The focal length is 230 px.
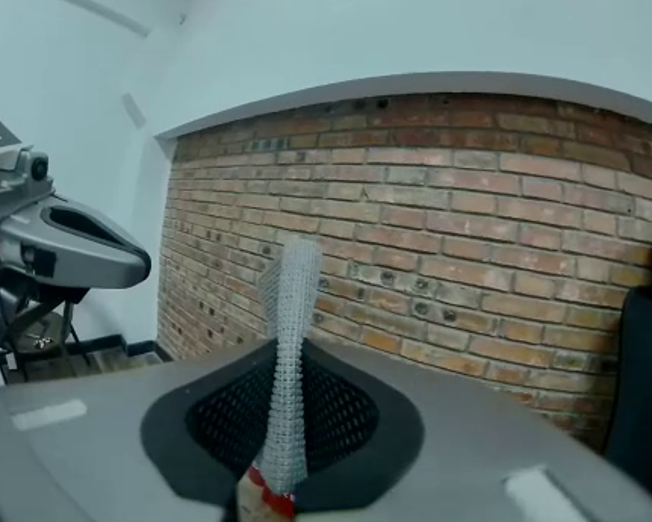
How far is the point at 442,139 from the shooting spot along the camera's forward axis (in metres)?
0.552

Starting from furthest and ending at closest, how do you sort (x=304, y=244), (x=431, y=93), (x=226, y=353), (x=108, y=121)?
(x=108, y=121)
(x=431, y=93)
(x=304, y=244)
(x=226, y=353)

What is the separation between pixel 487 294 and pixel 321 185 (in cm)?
57.2

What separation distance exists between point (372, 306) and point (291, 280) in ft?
1.956

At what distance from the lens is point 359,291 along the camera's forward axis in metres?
0.686

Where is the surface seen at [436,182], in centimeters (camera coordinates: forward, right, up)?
(57.4, 30.3, 20.3)

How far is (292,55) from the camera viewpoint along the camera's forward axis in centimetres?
55.8

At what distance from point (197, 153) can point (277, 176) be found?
2.011ft

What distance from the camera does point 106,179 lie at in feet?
2.860

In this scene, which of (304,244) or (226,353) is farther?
(304,244)

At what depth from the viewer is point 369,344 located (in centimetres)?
67.9

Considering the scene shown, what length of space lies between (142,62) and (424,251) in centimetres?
180.2

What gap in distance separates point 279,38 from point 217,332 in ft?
4.123

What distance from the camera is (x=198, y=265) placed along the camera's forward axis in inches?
40.35

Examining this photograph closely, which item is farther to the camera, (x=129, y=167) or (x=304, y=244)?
(x=129, y=167)

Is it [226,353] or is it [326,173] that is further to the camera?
[326,173]

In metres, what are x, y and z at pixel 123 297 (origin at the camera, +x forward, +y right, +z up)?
(1.125, -1.270, -0.277)

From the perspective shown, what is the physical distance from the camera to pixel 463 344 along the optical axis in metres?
0.569

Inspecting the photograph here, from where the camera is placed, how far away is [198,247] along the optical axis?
3.353ft

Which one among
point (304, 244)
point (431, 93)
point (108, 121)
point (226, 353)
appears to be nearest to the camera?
point (226, 353)

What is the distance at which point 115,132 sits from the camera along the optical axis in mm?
834

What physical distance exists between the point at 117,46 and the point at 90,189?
3.034ft

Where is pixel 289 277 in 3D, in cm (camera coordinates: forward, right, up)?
(10.9, -1.7, -0.8)
